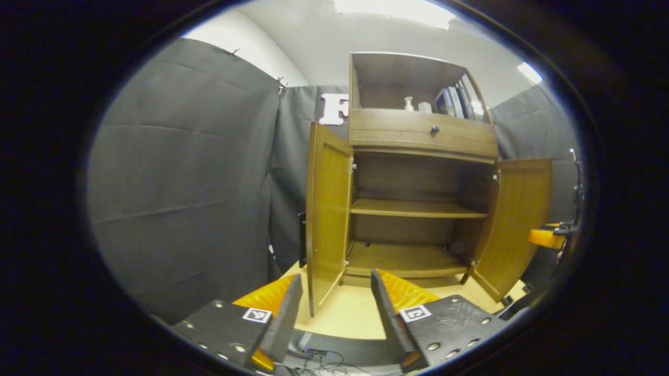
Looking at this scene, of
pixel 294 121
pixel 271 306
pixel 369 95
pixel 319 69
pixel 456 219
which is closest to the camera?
pixel 271 306

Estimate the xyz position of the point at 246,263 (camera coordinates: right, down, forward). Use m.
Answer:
(-0.570, 0.550, 0.892)

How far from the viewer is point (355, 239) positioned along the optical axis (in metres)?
1.00

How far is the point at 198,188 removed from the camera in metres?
0.67

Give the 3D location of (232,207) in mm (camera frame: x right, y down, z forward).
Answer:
(-593, 112, 850)

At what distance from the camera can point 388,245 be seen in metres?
0.91

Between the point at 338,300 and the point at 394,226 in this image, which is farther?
the point at 394,226

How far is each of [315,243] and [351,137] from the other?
16.53 inches

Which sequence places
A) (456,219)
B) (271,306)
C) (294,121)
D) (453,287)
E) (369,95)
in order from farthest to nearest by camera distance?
1. (294,121)
2. (369,95)
3. (456,219)
4. (453,287)
5. (271,306)

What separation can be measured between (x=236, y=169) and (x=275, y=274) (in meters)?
0.98

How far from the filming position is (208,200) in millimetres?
716

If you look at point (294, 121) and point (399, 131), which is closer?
point (399, 131)

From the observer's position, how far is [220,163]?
77.9cm

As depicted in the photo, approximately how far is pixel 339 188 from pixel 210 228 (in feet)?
2.53

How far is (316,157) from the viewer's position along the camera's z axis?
0.31 metres

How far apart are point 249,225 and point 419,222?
1055 mm

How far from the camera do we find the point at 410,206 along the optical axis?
65.1cm

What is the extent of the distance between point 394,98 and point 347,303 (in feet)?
4.19

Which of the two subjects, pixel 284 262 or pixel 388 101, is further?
pixel 284 262

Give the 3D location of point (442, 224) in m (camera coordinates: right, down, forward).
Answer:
(0.669, 0.237, 0.849)

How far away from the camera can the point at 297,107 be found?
3.912ft

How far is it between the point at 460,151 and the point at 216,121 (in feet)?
4.00

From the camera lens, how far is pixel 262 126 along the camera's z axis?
1050mm
